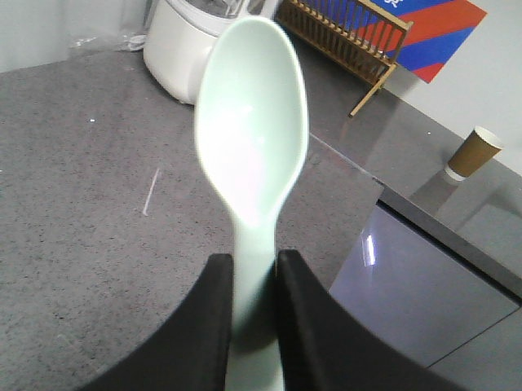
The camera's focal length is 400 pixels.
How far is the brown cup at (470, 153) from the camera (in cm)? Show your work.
Real size ≈ 6.8 cm
Edges: (461, 146), (483, 164)
Size in the image = √((483 - 461)² + (164 - 146)²) = 28 px
Depth = focal length × real size / size in the image = 400 × 6.8 / 28 = 97.1 cm
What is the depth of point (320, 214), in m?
0.731
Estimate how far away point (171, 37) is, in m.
0.736
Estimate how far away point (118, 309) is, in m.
0.457
